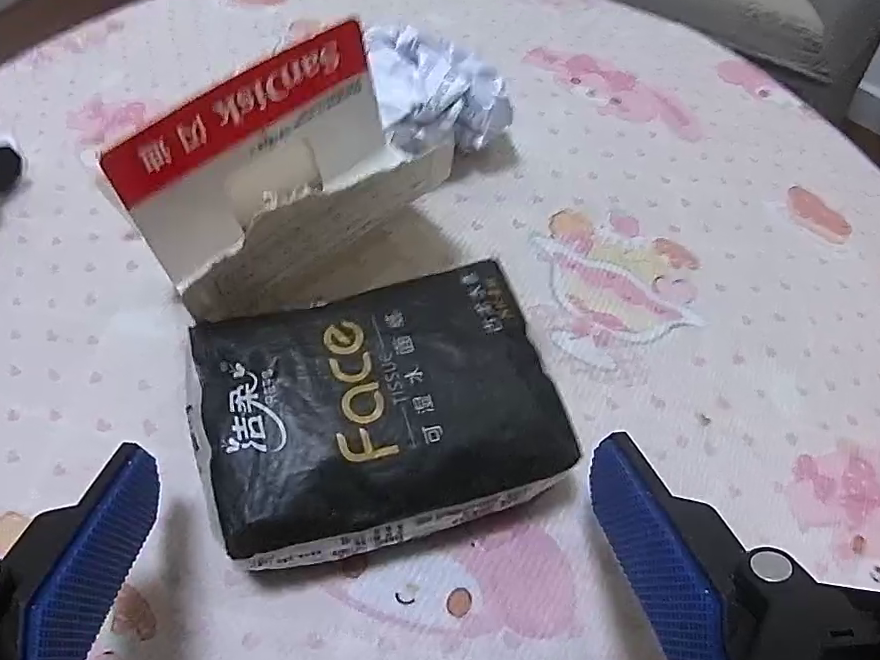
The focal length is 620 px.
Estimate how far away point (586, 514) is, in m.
0.125
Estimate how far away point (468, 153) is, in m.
0.210
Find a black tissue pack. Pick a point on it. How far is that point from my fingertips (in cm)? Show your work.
Where the fingertips would meet: at (378, 444), depth ≈ 12.9 cm
Black tissue pack: at (374, 409), depth ≈ 11.5 cm
Forward = object depth − fingertip depth = 11.5 − 12.9 = -1.4 cm
Right of the fingertips ≈ -0.1 cm
Down from the fingertips ≈ -1.1 cm
Straight-line distance = √(forward² + right² + down²) = √((-1.4)² + (-0.1)² + (-1.1)²) = 1.8 cm
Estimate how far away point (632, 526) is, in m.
0.095
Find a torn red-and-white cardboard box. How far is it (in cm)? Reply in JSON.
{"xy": [263, 158], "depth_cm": 16.1}
